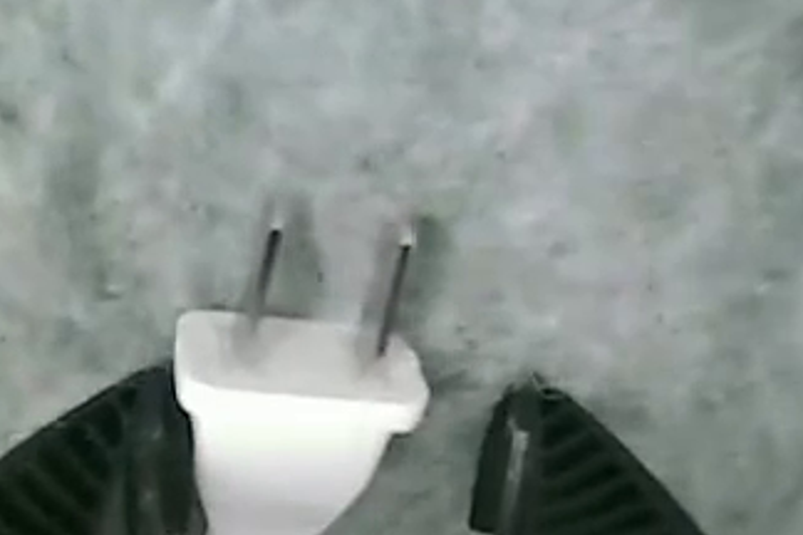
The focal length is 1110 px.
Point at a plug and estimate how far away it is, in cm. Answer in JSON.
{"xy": [296, 402], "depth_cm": 10.9}
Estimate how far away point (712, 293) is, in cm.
11.2
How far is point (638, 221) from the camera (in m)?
0.109
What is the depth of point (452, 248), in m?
0.111
